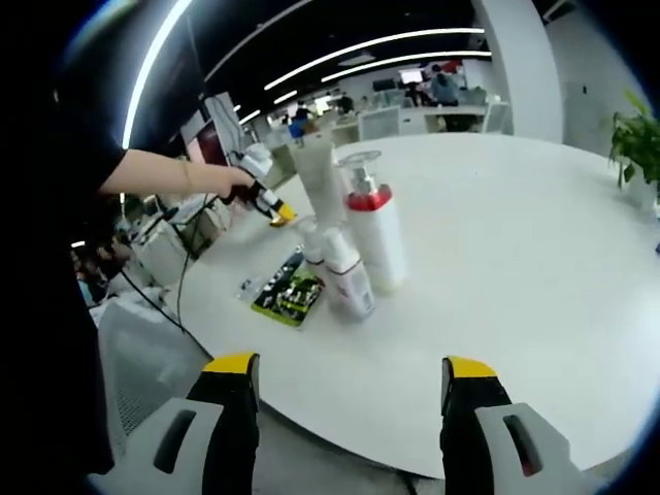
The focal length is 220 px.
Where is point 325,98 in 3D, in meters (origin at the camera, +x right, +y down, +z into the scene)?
(-0.412, -3.680, 4.103)

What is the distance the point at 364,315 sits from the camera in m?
0.240

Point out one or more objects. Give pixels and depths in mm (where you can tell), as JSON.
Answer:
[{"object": "shorter white bottle", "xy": [349, 276], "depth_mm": 201}, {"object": "white tube", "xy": [318, 175], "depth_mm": 203}, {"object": "red band", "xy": [370, 199]}]

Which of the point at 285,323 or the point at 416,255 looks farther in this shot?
the point at 416,255

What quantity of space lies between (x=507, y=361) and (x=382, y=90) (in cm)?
544.1

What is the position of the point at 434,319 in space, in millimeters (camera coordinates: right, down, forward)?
(101, 70, 216)

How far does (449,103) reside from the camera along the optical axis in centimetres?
223.8

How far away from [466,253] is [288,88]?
553.5cm

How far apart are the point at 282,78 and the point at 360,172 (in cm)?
551.1

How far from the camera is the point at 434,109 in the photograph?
2075mm

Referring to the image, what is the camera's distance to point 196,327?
31.9 cm

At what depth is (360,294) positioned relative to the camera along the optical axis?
0.717 ft

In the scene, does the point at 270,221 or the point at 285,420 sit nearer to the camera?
the point at 285,420

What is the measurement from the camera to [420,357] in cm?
18.9

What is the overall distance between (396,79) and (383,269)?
537.3 cm

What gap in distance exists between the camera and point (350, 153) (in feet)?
3.095

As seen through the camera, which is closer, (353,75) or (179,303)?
(179,303)

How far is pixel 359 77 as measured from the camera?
3751 millimetres
